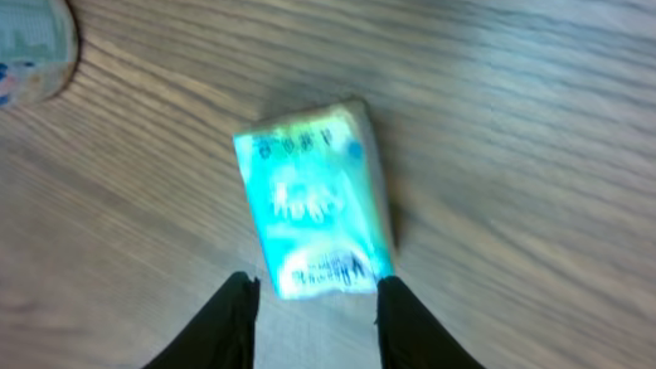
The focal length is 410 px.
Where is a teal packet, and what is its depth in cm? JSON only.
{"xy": [309, 161], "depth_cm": 15.2}
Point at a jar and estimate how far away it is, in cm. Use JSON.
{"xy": [0, 25], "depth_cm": 15.8}
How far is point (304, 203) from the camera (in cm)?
15.5
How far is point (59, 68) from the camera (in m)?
0.191
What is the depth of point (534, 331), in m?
0.174
